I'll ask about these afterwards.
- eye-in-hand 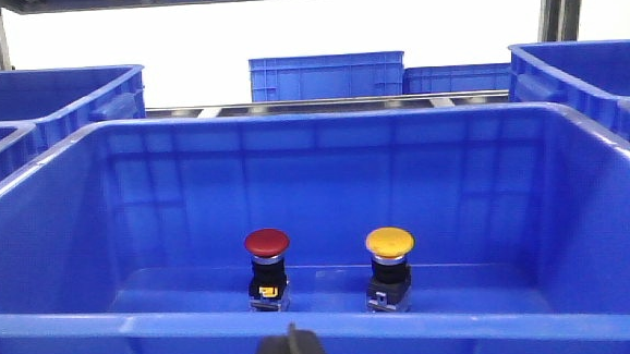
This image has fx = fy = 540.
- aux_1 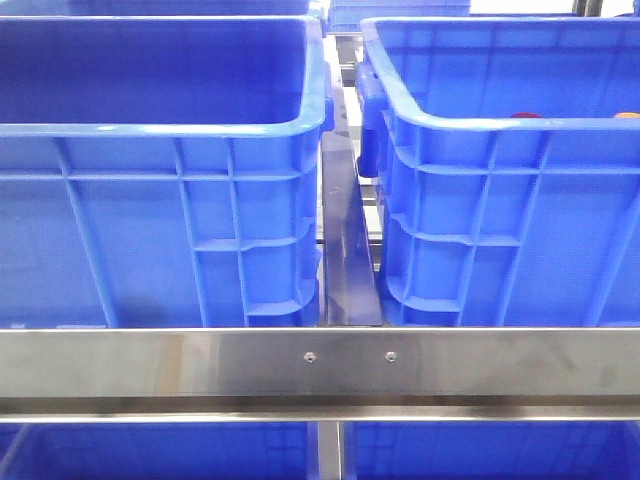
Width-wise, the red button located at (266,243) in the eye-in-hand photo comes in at 3.8 centimetres.
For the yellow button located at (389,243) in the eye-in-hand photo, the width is 3.9 centimetres.
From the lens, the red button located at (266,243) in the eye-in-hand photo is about 45.5 centimetres away.
